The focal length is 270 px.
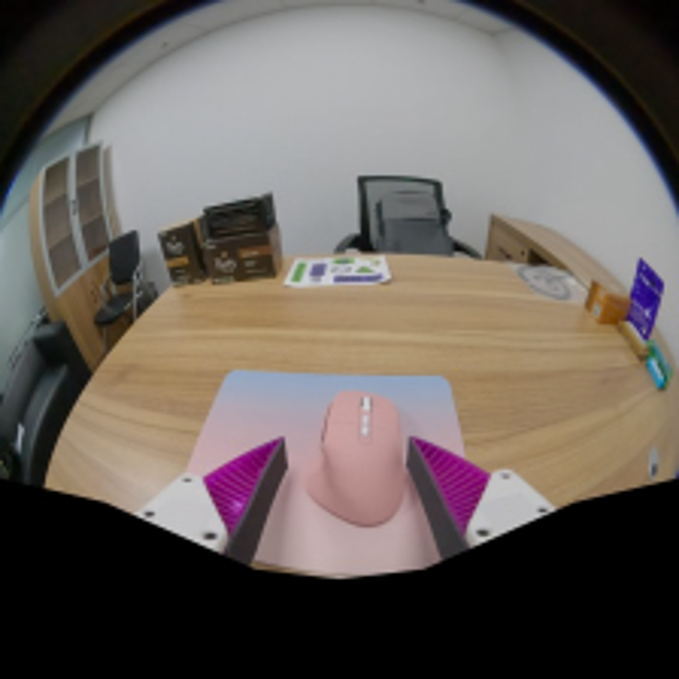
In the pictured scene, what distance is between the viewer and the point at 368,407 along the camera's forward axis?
8.50 inches

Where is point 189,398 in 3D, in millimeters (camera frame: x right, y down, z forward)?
(-182, 72, 278)

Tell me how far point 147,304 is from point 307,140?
172.4 cm

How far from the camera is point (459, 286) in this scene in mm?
466

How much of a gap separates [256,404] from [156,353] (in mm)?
226

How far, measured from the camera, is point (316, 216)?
159.5cm

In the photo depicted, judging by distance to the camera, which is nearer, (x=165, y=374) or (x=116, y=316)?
(x=165, y=374)

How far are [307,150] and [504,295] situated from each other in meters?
1.48

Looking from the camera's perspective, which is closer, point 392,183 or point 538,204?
point 392,183

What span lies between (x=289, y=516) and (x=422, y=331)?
0.29 metres

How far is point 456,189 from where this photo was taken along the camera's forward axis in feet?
4.62

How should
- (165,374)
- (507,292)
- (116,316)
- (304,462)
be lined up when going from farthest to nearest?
1. (116,316)
2. (507,292)
3. (165,374)
4. (304,462)

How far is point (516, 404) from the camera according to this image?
0.803 ft

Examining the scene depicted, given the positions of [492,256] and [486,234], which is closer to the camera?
[492,256]

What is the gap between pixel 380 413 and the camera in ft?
0.71

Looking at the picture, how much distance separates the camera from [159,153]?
47.16 inches

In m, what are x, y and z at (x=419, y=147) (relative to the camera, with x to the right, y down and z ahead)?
(0.493, -1.186, 1.261)

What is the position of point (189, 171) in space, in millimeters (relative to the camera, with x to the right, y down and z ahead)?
(-1058, -1177, 1343)

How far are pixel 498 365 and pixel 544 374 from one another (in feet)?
0.24

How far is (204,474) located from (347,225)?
1.68 m

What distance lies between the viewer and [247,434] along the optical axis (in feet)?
0.78

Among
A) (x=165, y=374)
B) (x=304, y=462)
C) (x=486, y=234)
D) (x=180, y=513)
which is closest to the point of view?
(x=180, y=513)

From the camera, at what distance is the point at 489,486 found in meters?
0.08
